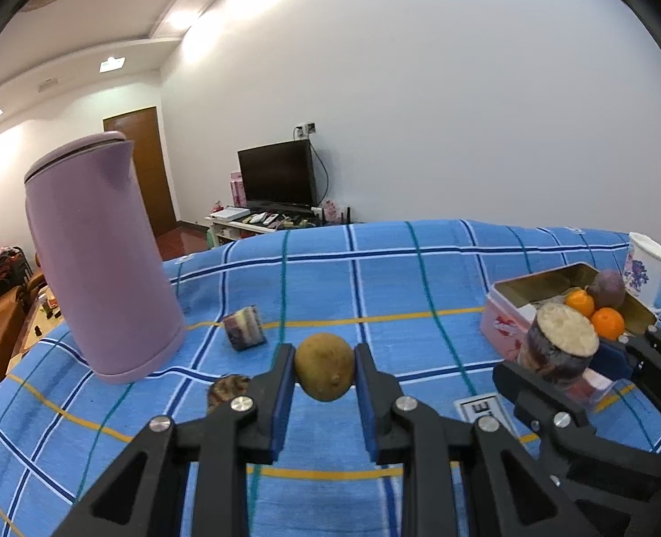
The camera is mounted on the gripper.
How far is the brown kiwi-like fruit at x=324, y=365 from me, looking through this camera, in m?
0.100 m.
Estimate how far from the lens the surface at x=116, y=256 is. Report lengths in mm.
183 mm.
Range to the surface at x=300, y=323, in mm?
272 mm.
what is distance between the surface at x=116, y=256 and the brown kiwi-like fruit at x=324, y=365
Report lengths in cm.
20.6 cm.
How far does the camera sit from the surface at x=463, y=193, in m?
1.198 m.
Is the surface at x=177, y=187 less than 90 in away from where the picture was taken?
No.
